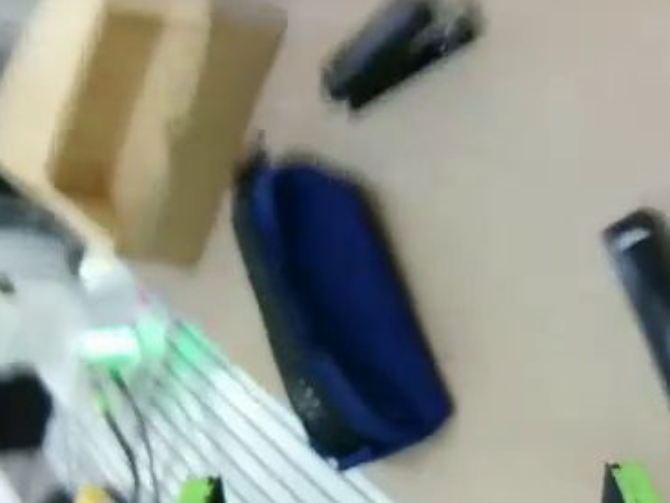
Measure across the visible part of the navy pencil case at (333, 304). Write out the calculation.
True size ≈ 20.0 cm
Endpoints: (278, 163), (392, 455)
Apparent size = sqrt((392 - 278)^2 + (455 - 163)^2) = 313 px
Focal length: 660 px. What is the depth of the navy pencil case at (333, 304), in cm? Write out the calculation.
Depth = focal length * true size / apparent size = 660 * 20.0 / 313 = 42.2 cm
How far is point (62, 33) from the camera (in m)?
0.61
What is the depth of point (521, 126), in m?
0.40
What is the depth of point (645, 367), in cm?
34.6
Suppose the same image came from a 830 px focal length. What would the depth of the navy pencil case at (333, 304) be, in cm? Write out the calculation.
Depth = focal length * true size / apparent size = 830 * 20.0 / 313 = 53.0 cm
